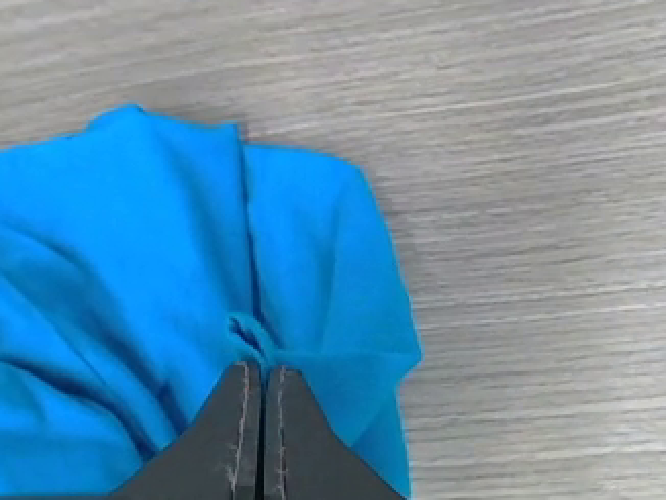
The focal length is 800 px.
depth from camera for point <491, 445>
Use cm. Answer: 26.3 centimeters
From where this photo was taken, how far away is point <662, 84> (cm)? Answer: 26.5 centimeters
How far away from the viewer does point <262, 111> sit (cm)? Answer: 28.5 centimeters
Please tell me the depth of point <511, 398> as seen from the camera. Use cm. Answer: 26.3 centimeters
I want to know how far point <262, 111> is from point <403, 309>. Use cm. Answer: 9.0 centimeters
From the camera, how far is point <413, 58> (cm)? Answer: 27.8 centimeters
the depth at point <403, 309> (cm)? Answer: 24.8 centimeters
